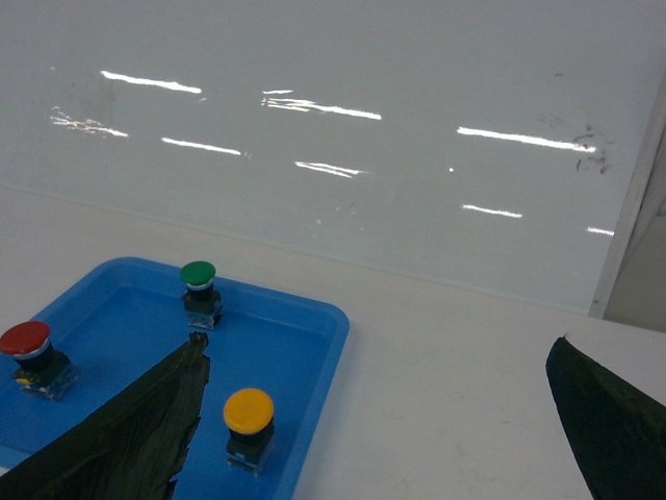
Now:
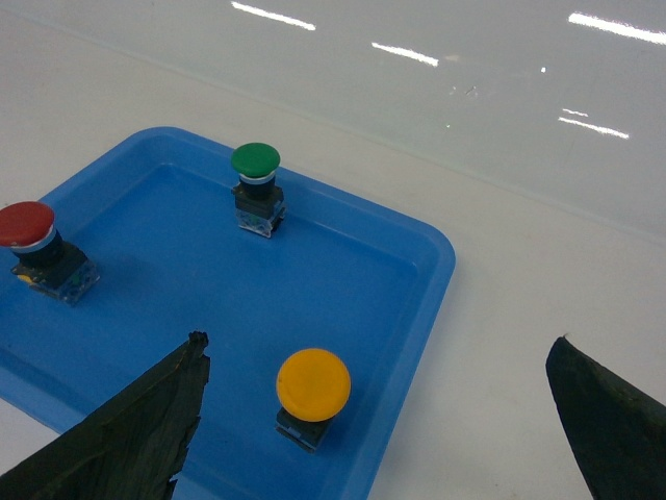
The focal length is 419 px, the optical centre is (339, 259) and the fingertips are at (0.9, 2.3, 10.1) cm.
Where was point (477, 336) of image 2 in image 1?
[372, 378]
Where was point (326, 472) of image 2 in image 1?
[266, 488]
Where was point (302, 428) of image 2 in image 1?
[245, 450]
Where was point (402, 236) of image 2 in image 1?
[310, 315]
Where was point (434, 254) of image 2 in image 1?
[334, 324]
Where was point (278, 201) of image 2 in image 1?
[217, 301]
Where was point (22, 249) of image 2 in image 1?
[23, 356]
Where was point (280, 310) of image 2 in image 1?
[224, 380]
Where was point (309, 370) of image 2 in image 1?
[245, 401]
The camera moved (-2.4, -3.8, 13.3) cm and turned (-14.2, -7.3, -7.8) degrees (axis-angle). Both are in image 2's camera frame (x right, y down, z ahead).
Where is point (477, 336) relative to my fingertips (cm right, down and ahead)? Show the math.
Match in image 1: (372, 378)
Lens distortion: small
With the camera's turn undone = (372, 378) rotated by (14.2, 7.3, 7.8) degrees = (415, 279)
Disparity in x = 415 - 477 = -62 px
Pixels from centre = 415 - 339 = 76 px
Depth = (focal length * move right - pixels from centre * move ahead) / disparity = (419 * (-2.4) - 76 * 13.3) / (-62) = (-1005.6 - 1010.8) / (-62) = -2016.4 / (-62) = 32.5 cm
Right of the camera = (x - centre x) * depth / focal length = (477 - 339) * 32.5 / 419 = 10.7 cm
Down from the camera = (y - centre y) * depth / focal length = (336 - 259) * 32.5 / 419 = 6.0 cm
From the fingertips = (right, down, depth) - fingertips = (10.7, 6.0, 32.5) - (0.9, 2.3, 10.1) = (9.8, 3.7, 22.4) cm
Between the fingers? no
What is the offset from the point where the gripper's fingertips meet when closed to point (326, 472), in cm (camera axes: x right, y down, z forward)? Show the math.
Match in image 1: (266, 488)
Lens distortion: small
With the camera's turn undone = (266, 488) rotated by (14.2, 7.3, 7.8) degrees = (304, 358)
Disparity in y = 358 - 472 = -114 px
Pixels from centre = 358 - 259 = 99 px
Depth = (focal length * move down - pixels from centre * move ahead) / disparity = (419 * (-3.8) - 99 * 13.3) / (-114) = (-1592.2 - 1316.7) / (-114) = -2908.9 / (-114) = 25.5 cm
Right of the camera = (x - centre x) * depth / focal length = (326 - 339) * 25.5 / 419 = -0.8 cm
Down from the camera = (y - centre y) * depth / focal length = (472 - 259) * 25.5 / 419 = 13.0 cm
From the fingertips = (right, down, depth) - fingertips = (-0.8, 13.0, 25.5) - (0.9, 2.3, 10.1) = (-1.7, 10.7, 15.4) cm
Between the fingers? no
